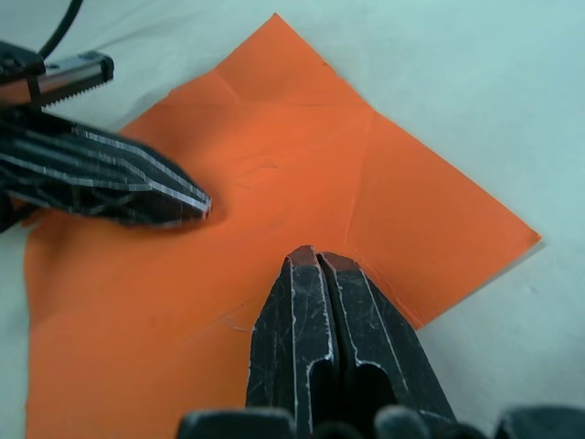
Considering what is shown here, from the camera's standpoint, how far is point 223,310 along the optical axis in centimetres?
11.2

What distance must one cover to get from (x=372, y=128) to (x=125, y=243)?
0.102 m

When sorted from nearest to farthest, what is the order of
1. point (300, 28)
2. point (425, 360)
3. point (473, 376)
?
point (425, 360) < point (473, 376) < point (300, 28)

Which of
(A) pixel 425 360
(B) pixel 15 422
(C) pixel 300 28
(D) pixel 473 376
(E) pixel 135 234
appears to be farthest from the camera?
(C) pixel 300 28

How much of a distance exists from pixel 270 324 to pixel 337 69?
0.122 metres

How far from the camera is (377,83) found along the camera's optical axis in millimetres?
143

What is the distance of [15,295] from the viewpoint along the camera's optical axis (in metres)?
0.133

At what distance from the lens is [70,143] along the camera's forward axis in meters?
0.119

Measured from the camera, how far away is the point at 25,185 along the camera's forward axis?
114 mm

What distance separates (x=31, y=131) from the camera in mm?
120

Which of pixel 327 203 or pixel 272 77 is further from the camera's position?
pixel 272 77

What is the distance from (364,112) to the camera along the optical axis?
0.138 metres

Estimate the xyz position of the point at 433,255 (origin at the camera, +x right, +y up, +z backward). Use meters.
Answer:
(0.039, -0.010, -0.099)

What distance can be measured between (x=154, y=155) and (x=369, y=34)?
10.9cm

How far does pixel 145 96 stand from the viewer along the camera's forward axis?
18.4 cm

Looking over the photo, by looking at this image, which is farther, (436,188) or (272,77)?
(272,77)

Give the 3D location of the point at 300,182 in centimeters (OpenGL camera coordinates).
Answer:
(0.3, 1.3, -12.8)

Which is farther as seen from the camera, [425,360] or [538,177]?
[538,177]

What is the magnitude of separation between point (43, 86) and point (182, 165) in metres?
0.057

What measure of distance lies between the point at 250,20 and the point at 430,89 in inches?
4.37

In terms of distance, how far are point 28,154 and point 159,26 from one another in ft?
0.474

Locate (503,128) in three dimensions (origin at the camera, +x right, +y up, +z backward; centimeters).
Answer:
(6.8, 2.9, -11.4)

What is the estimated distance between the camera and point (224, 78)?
173 millimetres
